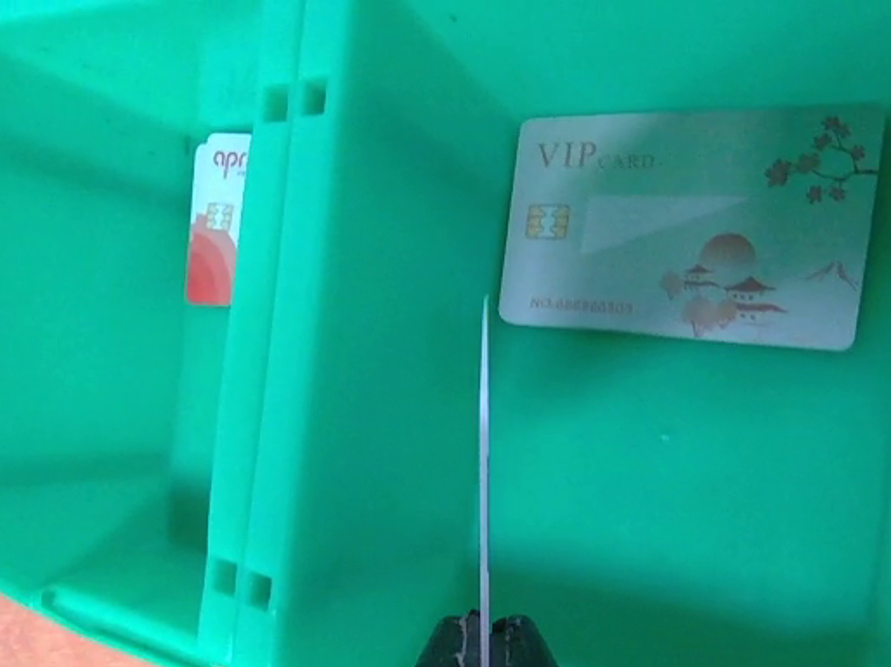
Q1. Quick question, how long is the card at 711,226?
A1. 0.085 meters

